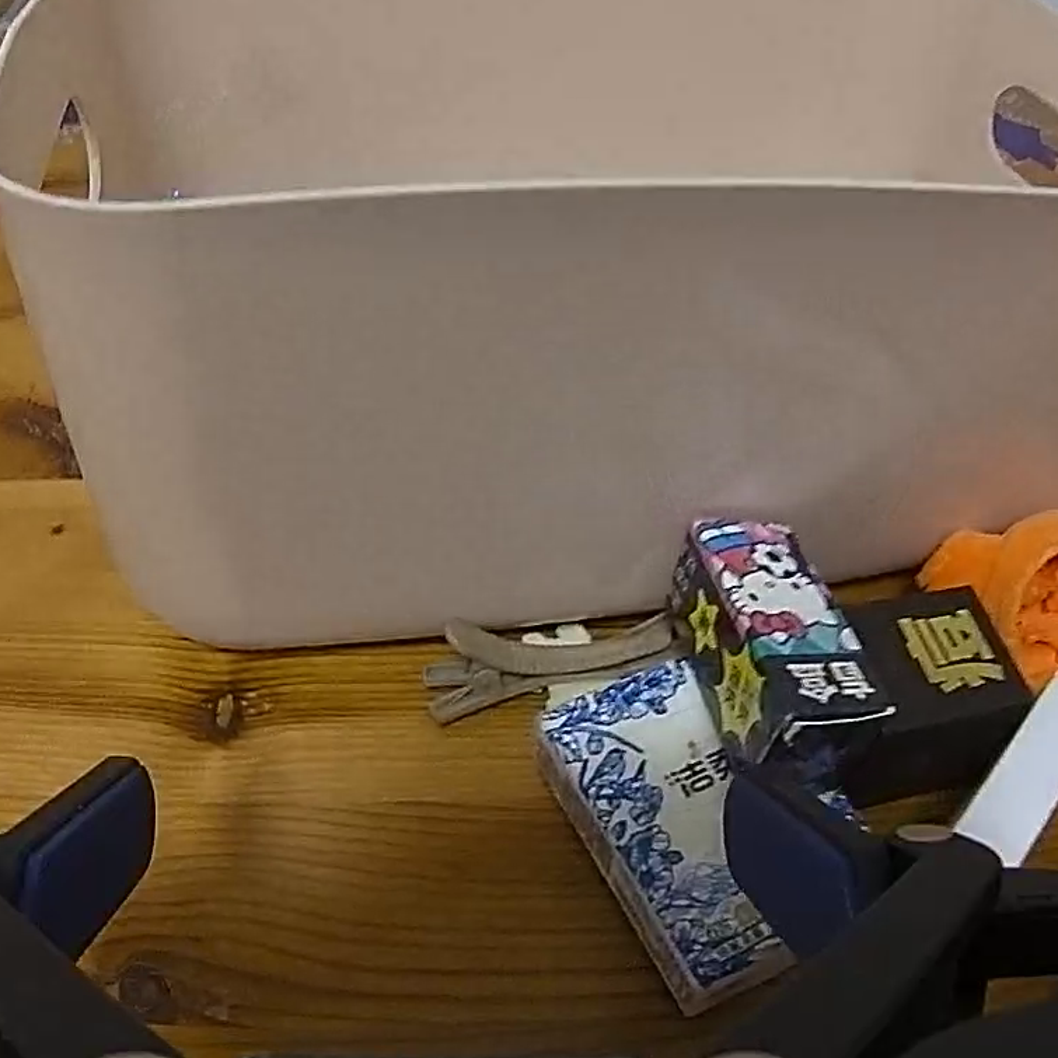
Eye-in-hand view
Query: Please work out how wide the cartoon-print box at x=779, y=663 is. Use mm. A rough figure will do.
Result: 30
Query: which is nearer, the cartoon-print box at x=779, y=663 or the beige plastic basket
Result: beige plastic basket
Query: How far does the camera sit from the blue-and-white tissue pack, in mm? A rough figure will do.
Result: 192
